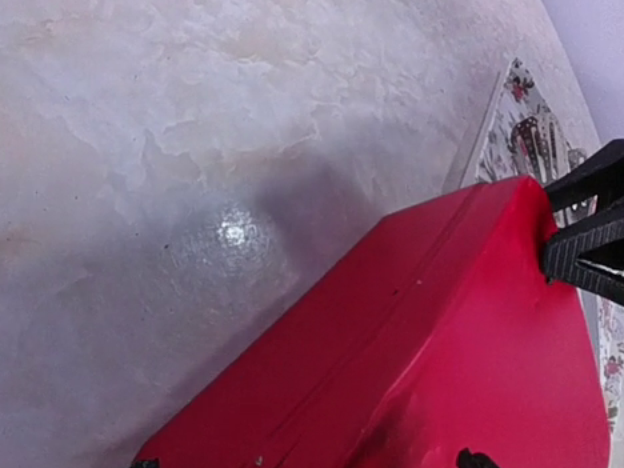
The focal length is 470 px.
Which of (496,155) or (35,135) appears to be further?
(496,155)

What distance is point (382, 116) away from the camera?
9.41 inches

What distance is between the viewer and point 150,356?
13.5cm

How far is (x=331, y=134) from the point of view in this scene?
211mm

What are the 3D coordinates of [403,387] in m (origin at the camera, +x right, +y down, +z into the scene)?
(0.021, 0.035, 0.102)

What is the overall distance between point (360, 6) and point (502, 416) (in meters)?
0.23

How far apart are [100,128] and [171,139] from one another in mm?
26

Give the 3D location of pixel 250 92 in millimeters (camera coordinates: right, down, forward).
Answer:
(-25, -58, 186)

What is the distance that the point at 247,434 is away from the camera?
0.344ft

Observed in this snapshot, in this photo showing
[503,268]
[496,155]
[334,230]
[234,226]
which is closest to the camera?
[503,268]

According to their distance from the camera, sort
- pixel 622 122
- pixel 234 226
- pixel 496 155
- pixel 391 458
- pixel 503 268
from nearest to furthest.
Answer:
pixel 391 458, pixel 503 268, pixel 234 226, pixel 496 155, pixel 622 122

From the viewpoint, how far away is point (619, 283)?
0.562ft

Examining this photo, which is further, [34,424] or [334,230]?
[334,230]

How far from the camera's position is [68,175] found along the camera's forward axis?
132 millimetres

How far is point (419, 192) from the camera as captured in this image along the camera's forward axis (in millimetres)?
243

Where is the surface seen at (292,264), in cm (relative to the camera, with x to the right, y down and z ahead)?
(-0.7, 1.2, 17.8)

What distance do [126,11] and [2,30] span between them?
4.9 cm

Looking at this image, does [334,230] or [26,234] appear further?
[334,230]

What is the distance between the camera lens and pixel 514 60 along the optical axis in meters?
0.39

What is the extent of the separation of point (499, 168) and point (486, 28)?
15.9 centimetres

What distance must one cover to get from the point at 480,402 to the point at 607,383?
1.177 feet

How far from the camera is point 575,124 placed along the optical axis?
1.641 feet

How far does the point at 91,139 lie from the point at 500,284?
5.51 inches
